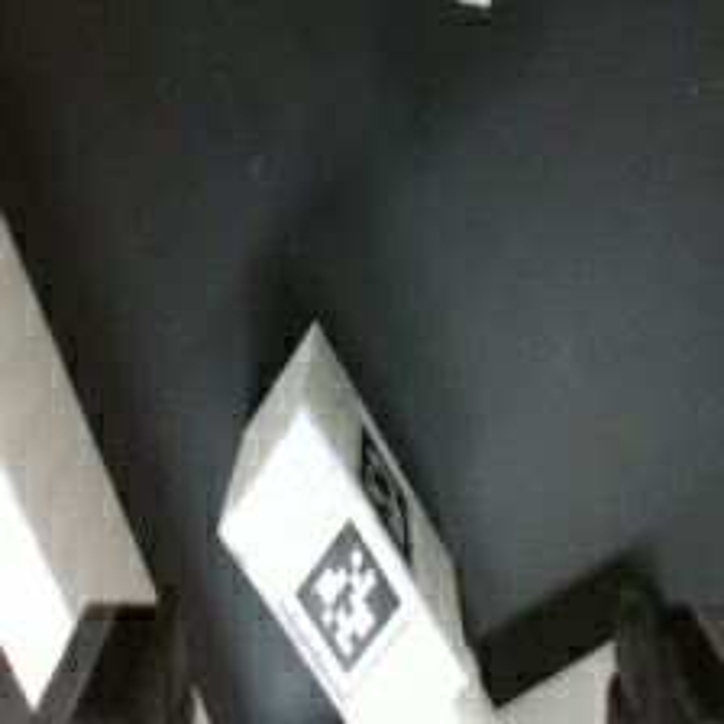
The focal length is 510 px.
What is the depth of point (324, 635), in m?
0.13
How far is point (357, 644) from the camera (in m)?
0.13
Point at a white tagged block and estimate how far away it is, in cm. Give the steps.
Pixel: (321, 515)
Opposite edges: (263, 597), (418, 508)
Apparent size = sqrt((418 - 263)^2 + (597 - 508)^2) = 179 px
Real size ≈ 4.7 cm
Depth = focal length * real size / apparent size = 510 * 4.7 / 179 = 13.4 cm
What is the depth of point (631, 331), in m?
0.15
